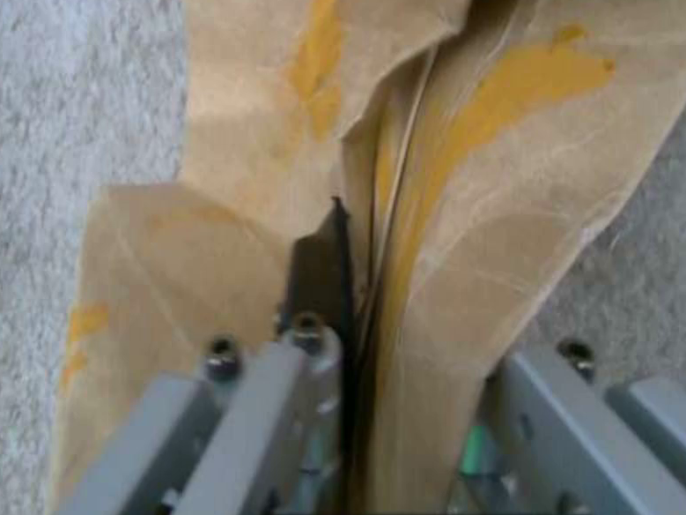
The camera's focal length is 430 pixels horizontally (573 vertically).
Q1. What's the camera depth reading for the spot at x=274, y=96, in mm? Answer in JSON.
A1. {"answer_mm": 138}

Q2. Is the spot at x=16, y=499 farther from the camera than the spot at x=245, y=26, or is it the other way around? Answer in JSON.
A2. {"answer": "spot at x=16, y=499"}

Q3. What depth would a depth sensor at the camera report for the spot at x=106, y=23, in mm? Answer in JSON.
A3. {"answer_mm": 169}

Q4. Please report the distance between the lens and the spot at x=151, y=75. Measure in mm. Answer in JSON.
A4. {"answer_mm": 162}

Q5. Find the distance between the spot at x=42, y=13 and the camera. Measure in mm. Answer in JSON.
A5. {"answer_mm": 177}

Q6. Check: the spot at x=70, y=145 nearer than 230 mm to camera? Answer in JSON.
A6. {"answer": true}

